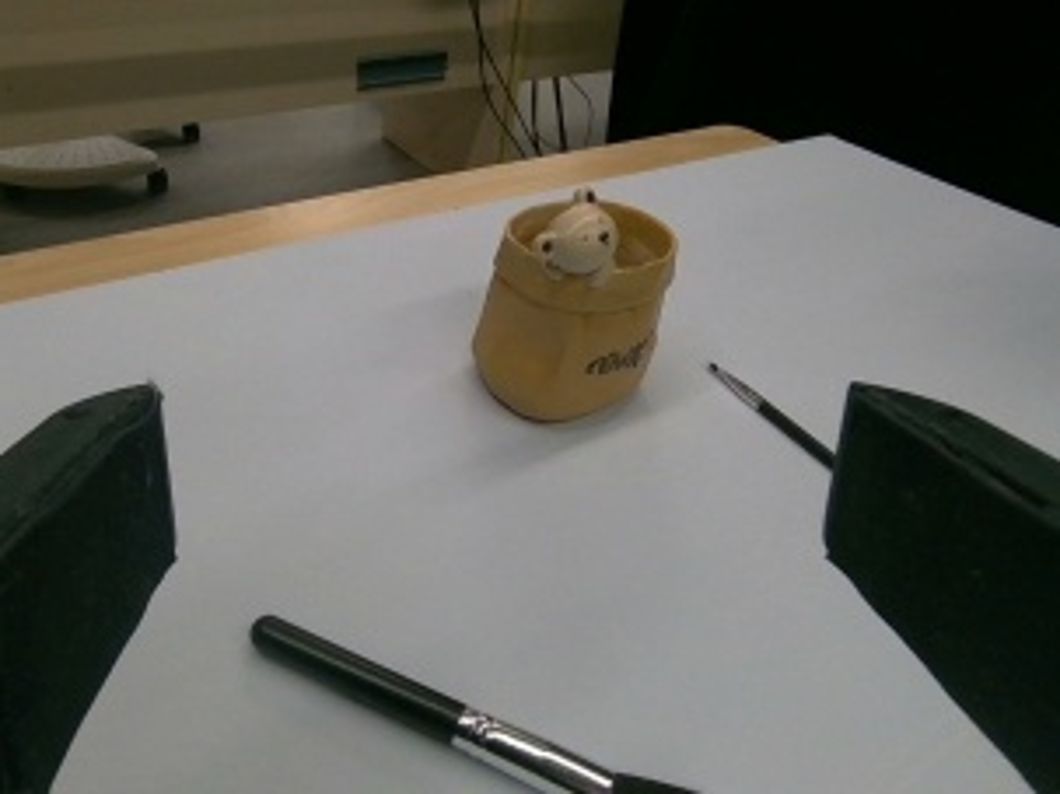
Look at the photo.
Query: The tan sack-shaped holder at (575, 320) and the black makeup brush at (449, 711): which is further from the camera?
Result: It would be the tan sack-shaped holder.
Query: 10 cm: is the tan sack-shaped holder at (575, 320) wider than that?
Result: no
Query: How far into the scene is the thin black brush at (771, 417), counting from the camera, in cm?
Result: Roughly 36 cm from the viewpoint.
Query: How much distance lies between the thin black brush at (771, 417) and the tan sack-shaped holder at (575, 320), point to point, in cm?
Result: About 12 cm, straight-line.
